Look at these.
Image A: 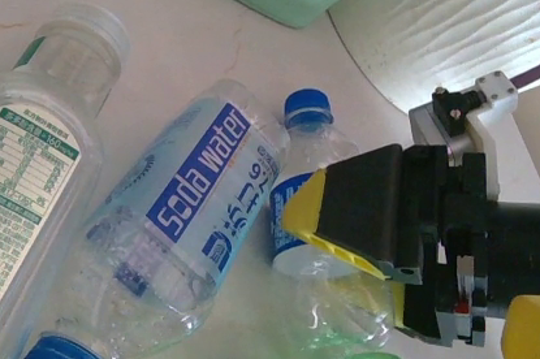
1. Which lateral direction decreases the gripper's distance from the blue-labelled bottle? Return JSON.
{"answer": "left"}
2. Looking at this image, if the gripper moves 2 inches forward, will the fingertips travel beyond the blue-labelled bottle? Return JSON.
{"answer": false}
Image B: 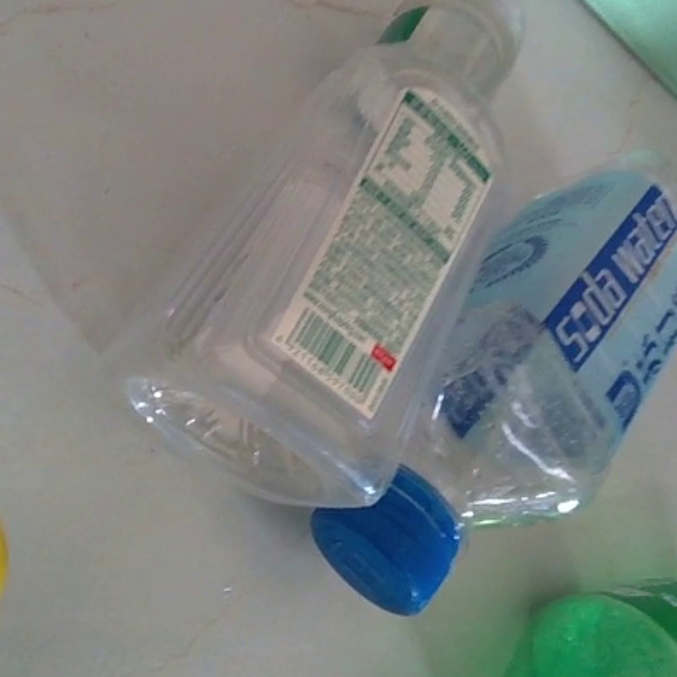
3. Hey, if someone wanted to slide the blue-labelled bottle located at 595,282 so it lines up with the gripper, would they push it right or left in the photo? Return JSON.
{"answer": "left"}
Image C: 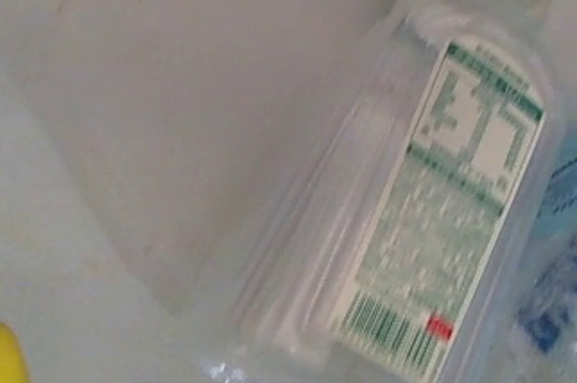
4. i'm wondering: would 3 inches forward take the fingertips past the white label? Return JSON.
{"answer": true}
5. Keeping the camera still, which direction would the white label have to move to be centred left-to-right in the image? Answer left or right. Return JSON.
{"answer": "left"}
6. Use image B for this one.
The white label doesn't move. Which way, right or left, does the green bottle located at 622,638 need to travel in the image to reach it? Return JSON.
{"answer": "left"}
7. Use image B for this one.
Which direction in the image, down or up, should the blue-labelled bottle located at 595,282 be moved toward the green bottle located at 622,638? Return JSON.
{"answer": "down"}
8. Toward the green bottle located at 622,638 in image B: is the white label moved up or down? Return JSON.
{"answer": "down"}
